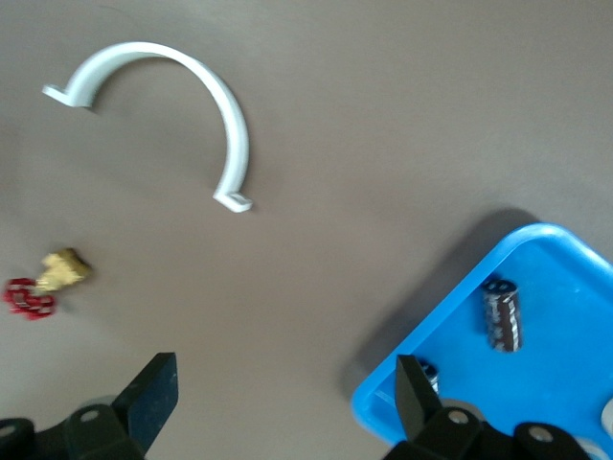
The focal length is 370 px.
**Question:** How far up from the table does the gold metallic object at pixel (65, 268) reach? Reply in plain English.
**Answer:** It's 27 millimeters tall.

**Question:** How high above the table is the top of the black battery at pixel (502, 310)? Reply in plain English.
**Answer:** It reaches 34 millimeters.

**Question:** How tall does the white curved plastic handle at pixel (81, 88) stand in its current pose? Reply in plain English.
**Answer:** It's 27 millimeters tall.

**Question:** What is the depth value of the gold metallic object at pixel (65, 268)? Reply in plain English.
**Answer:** The depth is 371 millimeters.

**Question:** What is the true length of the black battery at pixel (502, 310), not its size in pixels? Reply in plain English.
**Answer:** Around 65 millimeters long.

